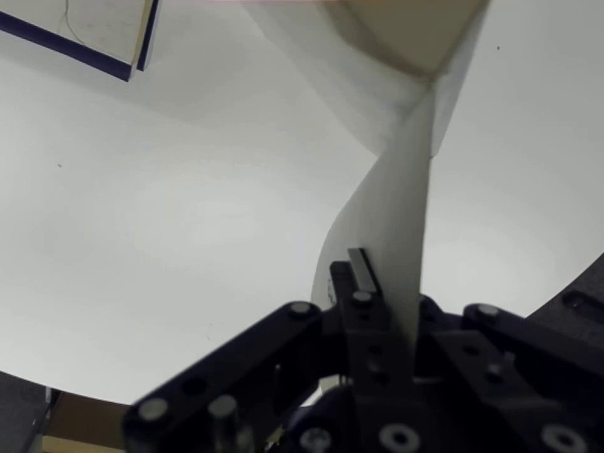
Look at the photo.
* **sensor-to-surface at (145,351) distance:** 728 mm
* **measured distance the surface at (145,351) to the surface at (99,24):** 556 mm
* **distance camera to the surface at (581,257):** 592 mm
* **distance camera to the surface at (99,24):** 334 mm
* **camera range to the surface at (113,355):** 733 mm
